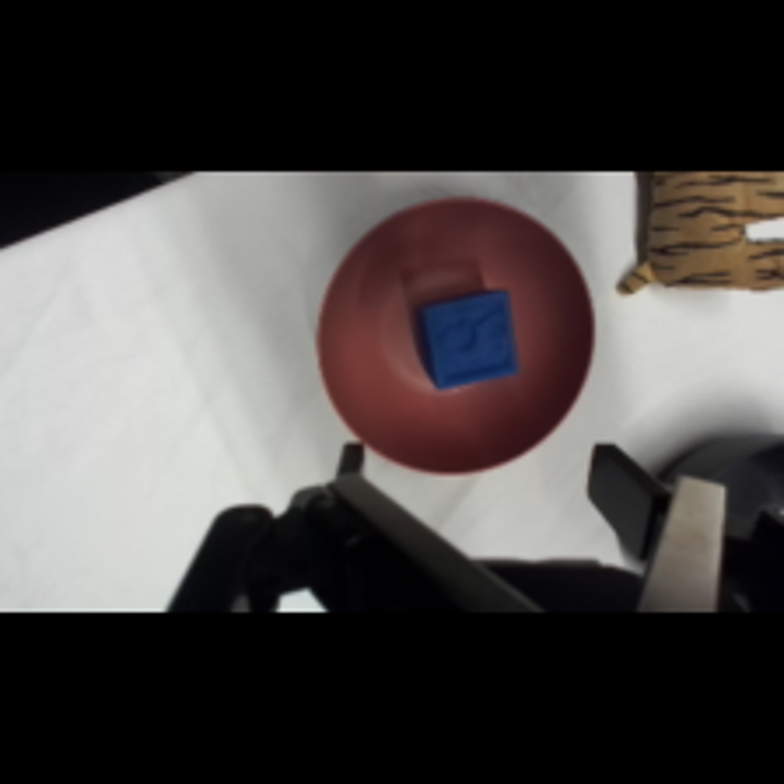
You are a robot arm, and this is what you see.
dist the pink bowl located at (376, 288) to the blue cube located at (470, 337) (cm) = 8.0
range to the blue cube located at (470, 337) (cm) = 27.5
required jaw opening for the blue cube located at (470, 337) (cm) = 5.9
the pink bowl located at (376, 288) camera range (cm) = 30.5
